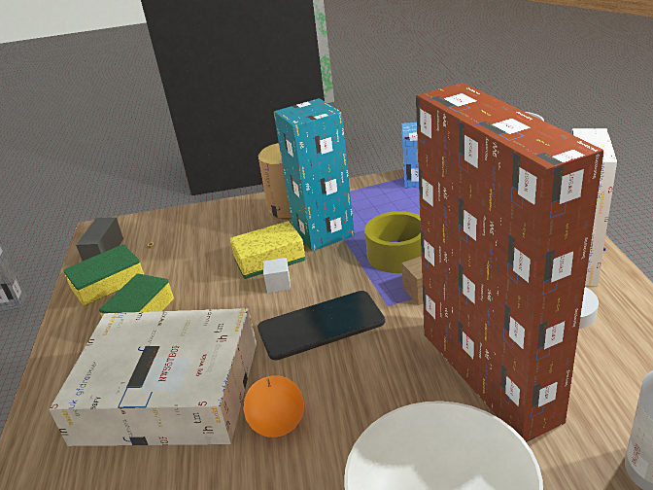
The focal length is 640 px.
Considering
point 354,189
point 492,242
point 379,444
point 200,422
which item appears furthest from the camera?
point 354,189

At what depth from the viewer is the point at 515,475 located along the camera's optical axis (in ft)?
1.95

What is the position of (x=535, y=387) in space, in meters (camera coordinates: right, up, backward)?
(0.202, -0.137, -0.610)

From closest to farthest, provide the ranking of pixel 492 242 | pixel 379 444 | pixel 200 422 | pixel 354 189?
1. pixel 492 242
2. pixel 379 444
3. pixel 200 422
4. pixel 354 189

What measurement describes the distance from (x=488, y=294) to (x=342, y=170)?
0.39 m

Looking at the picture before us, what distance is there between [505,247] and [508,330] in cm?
8.9

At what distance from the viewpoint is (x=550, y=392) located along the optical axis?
0.62 metres

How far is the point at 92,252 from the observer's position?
3.295ft

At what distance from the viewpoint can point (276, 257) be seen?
3.107ft

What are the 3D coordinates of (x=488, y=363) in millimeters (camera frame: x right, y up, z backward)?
(169, -123, -663)

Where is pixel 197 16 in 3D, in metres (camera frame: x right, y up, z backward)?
(-0.432, 0.769, -2.156)

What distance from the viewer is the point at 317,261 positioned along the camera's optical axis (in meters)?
0.97

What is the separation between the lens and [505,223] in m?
0.55

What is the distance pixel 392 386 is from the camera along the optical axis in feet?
2.42

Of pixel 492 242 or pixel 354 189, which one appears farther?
pixel 354 189

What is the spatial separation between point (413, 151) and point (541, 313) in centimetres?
56.8

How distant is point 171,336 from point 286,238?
25.8 centimetres

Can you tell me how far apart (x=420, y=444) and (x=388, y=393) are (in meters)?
0.09

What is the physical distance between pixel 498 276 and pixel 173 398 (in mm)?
358

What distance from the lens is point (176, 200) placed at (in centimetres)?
249.3

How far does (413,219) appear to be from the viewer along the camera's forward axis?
0.95 metres

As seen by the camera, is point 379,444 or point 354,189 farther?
point 354,189
